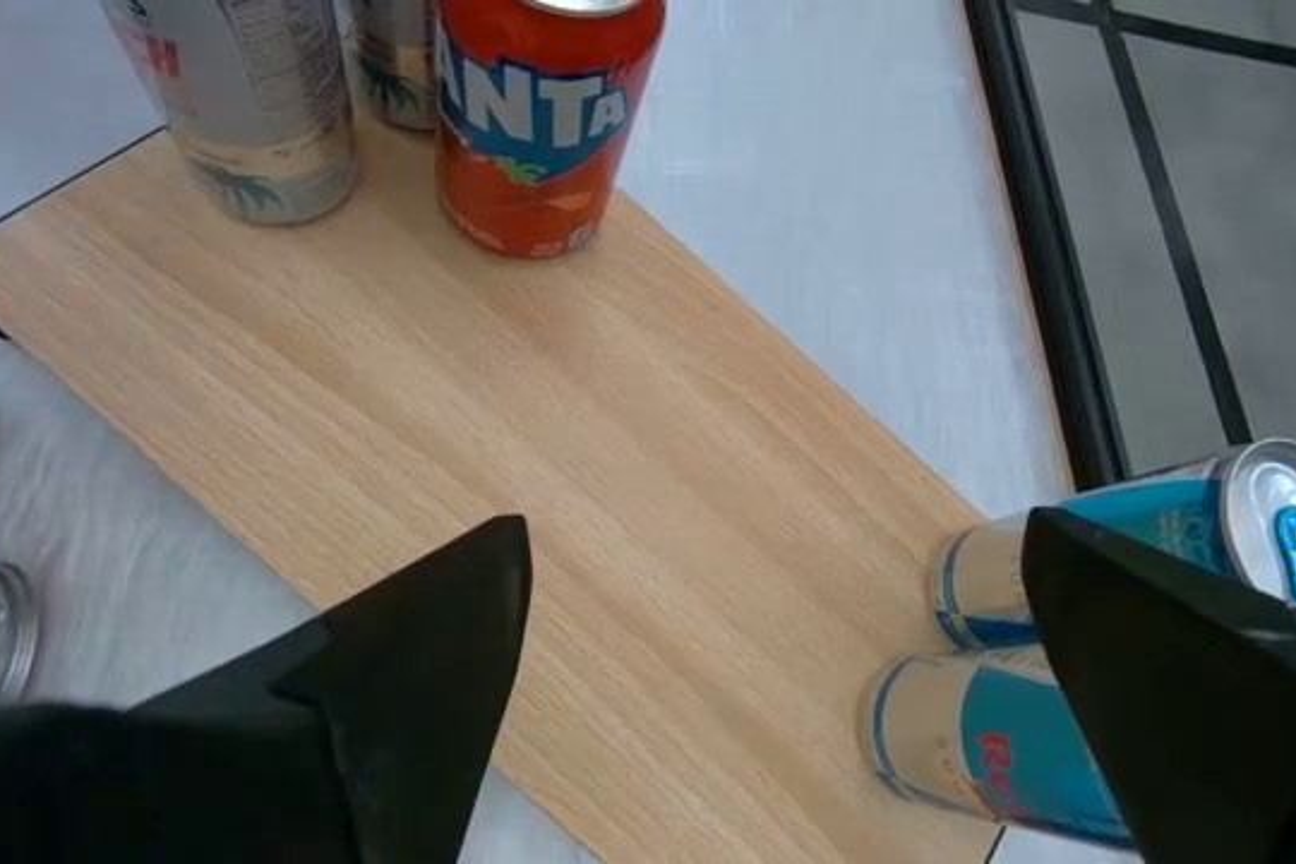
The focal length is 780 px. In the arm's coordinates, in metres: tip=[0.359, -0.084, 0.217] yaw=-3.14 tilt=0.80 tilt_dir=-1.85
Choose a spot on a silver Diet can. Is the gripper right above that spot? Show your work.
Silver Diet can: at (1256, 512)
Going straight down, the gripper lands at: (587, 677)
Gap right in the picture ≈ 0.150 m
Gap up in the picture ≈ 0.034 m
Picture right, in the arm's axes = (cos(yaw), sin(yaw)) = (cos(-3.14), sin(-3.14)) = (-1.000, -0.002)
Picture up, in the arm's axes = (-sin(yaw), cos(yaw)) = (0.002, -1.000)
Move = gap right × picture right + gap up × picture up = 0.150 × (-1.000, -0.002) + 0.034 × (0.002, -1.000) = (-0.150, -0.034) m
New position = tip + move = (0.359, -0.084) + (-0.150, -0.034) = (0.209, -0.118) m
Distance to move = √((-0.150)² + (-0.034)²) = 0.154 m
Lined up (within 0.02 m)? 0.154 ≥ 0.02, so no
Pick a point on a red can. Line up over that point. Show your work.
Red can: at (546, 61)
Going straight down, the gripper lands at: (587, 677)
Gap right in the picture ≈ -0.039 m
Gap up in the picture ≈ 0.147 m
Picture right, in the arm's axes = (cos(yaw), sin(yaw)) = (cos(-3.14), sin(-3.14)) = (-1.000, -0.002)
Picture up, in the arm's axes = (-sin(yaw), cos(yaw)) = (0.002, -1.000)
Move = gap right × picture right + gap up × picture up = -0.039 × (-1.000, -0.002) + 0.147 × (0.002, -1.000) = (0.039, -0.147) m
New position = tip + move = (0.359, -0.084) + (0.039, -0.147) = (0.398, -0.231) m
Distance to move = √(0.039² + (-0.147)²) = 0.152 m
Already lined up (within 0.02 m)? 0.152 ≥ 0.02, so no
